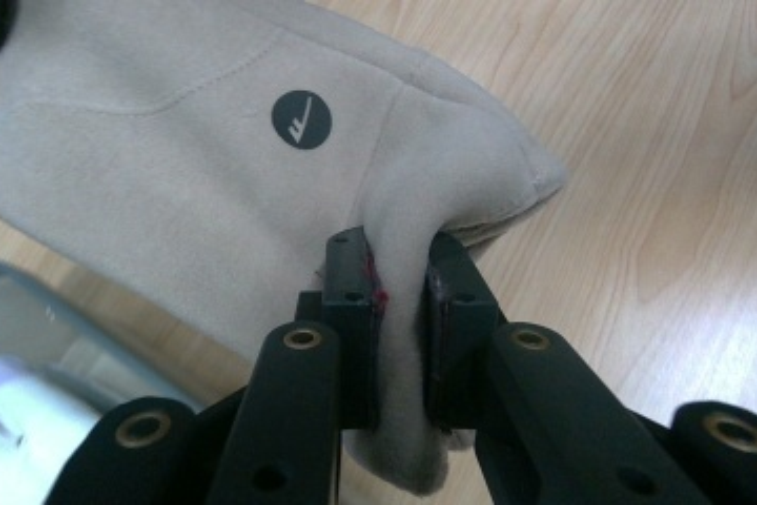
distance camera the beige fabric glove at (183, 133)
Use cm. 12.9 cm.
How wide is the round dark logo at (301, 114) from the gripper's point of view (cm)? 1.7 cm.
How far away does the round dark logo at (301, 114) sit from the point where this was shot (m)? 0.132 m.
